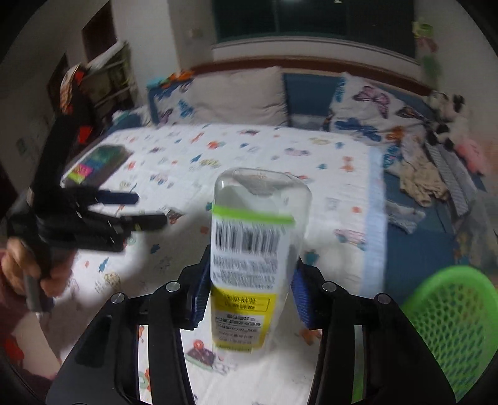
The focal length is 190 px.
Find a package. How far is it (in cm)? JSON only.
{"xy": [260, 208], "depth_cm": 7.8}
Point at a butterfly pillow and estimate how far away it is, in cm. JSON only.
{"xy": [365, 111], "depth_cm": 77.7}
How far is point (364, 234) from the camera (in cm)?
22.3
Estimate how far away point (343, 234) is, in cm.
22.9
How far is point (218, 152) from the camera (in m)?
0.406
